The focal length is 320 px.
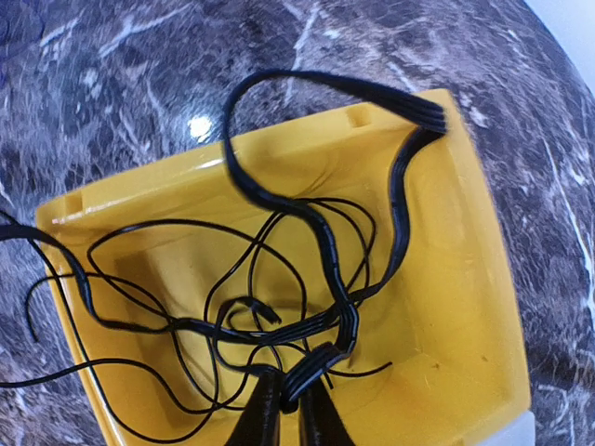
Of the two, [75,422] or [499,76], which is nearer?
[75,422]

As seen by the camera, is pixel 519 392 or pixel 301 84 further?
pixel 301 84

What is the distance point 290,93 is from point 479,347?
0.155 meters

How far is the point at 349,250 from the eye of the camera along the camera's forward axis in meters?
0.157

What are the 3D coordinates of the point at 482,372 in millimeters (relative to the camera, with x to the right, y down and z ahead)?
(71, 54, 93)

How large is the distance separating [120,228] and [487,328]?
0.439 feet

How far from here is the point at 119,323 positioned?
0.133 m

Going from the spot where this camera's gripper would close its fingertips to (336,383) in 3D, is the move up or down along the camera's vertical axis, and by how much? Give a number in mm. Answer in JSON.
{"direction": "down", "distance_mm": 29}

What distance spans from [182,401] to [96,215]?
11.6cm

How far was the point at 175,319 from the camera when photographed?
5.91 inches

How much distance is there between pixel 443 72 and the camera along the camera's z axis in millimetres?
177

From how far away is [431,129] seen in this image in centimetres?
8.6

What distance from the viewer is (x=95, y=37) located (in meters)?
0.170

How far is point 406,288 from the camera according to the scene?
0.484ft

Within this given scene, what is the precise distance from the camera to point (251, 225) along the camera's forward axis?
0.155m

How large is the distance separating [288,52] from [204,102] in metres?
0.059

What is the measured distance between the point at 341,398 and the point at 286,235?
0.085m

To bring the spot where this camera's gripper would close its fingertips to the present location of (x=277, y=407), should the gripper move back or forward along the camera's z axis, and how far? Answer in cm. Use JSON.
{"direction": "back", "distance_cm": 2.0}

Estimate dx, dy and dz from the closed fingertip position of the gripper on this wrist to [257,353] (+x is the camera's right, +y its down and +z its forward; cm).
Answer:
(-1.6, 1.2, 5.5)

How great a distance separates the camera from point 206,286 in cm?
15.3

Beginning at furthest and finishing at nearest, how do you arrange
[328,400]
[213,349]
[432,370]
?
[213,349]
[432,370]
[328,400]

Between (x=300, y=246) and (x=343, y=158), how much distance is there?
64 millimetres

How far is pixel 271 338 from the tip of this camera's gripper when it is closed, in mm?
48

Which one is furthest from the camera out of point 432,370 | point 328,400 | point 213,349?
point 213,349

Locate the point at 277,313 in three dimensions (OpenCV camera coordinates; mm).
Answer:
(-6, 44, 154)

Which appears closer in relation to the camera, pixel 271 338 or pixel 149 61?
pixel 271 338

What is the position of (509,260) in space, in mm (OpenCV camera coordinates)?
(138, 23, 165)
